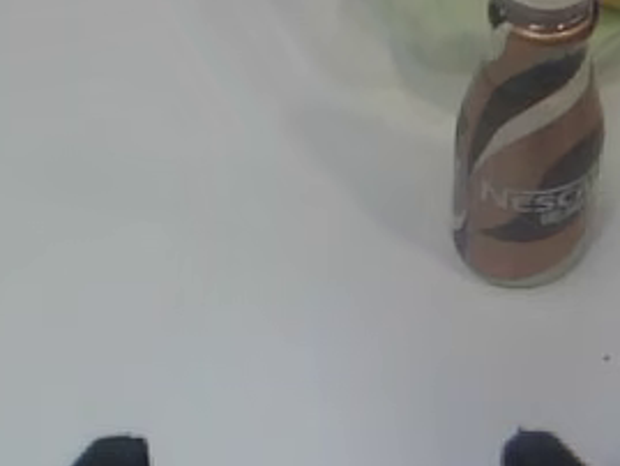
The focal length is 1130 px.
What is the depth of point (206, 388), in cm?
46.0
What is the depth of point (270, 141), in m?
0.540
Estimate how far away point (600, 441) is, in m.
0.431
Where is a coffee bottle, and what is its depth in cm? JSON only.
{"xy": [526, 148], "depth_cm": 41.1}
